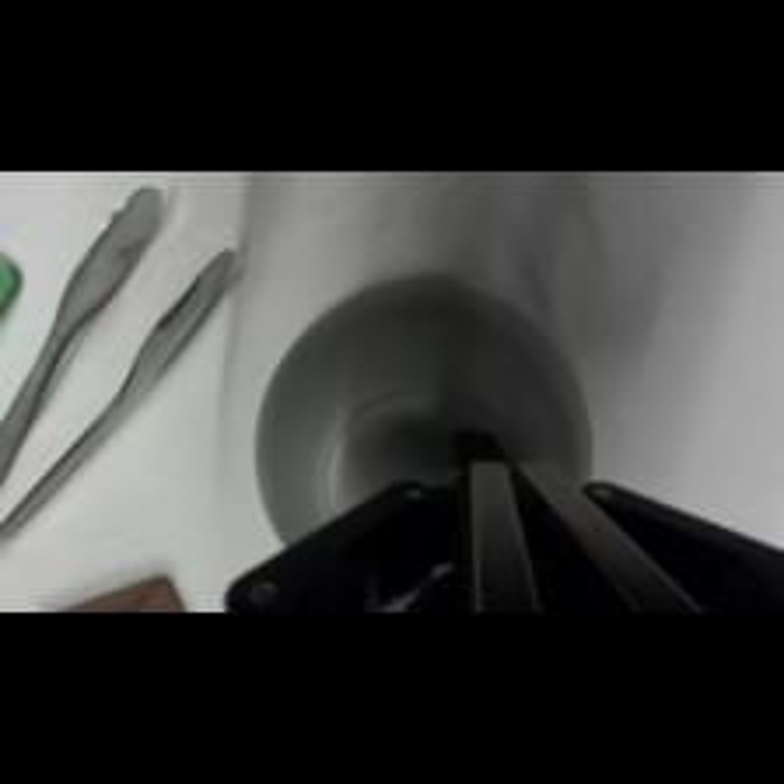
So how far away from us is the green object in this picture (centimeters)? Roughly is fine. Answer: 22cm
